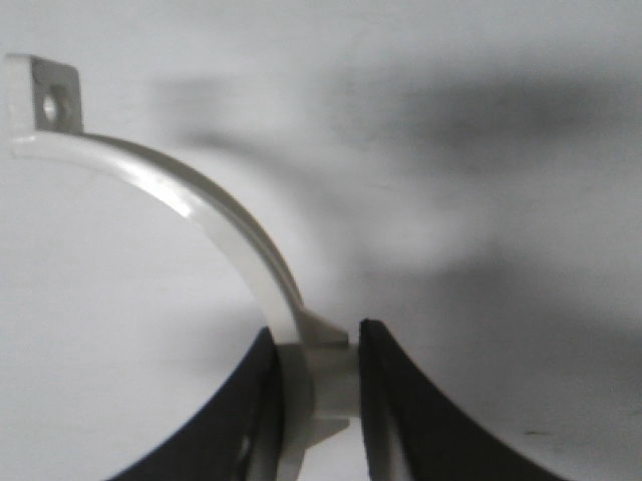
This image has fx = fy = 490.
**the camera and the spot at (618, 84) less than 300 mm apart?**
yes

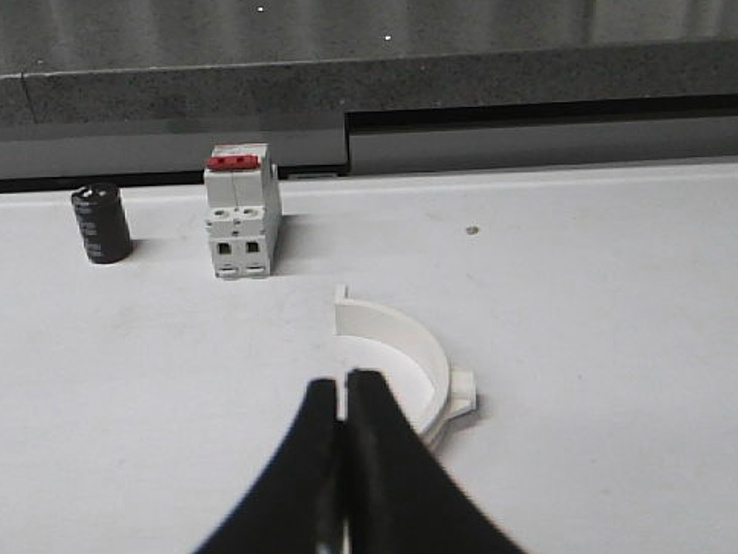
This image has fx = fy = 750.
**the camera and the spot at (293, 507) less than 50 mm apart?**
no

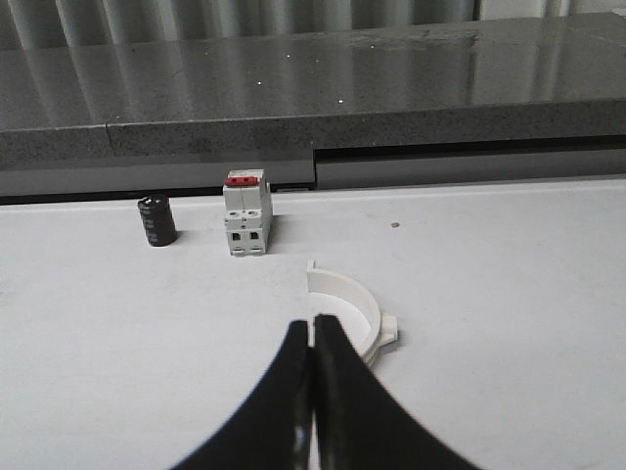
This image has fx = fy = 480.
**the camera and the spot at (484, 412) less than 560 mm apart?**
yes

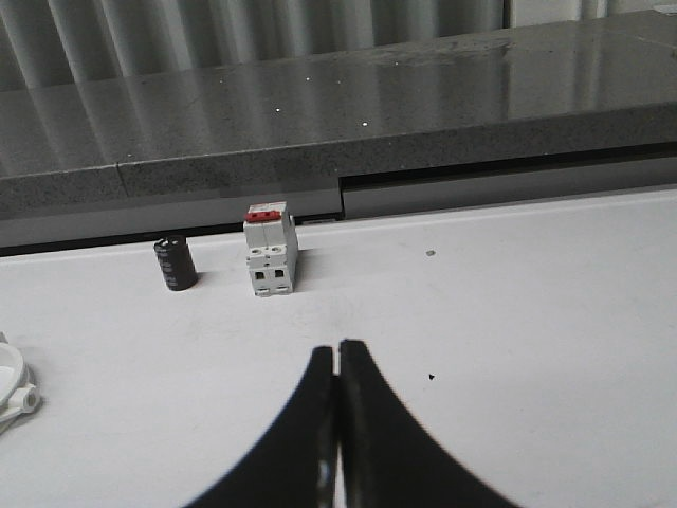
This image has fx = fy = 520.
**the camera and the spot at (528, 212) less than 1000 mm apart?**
yes

